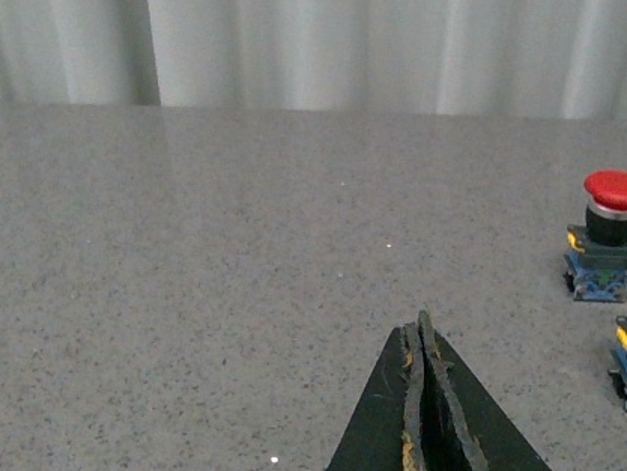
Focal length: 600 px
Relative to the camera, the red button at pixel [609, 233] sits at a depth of 13.5 inches.
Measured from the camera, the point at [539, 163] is 21.9 inches away.
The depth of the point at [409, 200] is 19.3 inches.
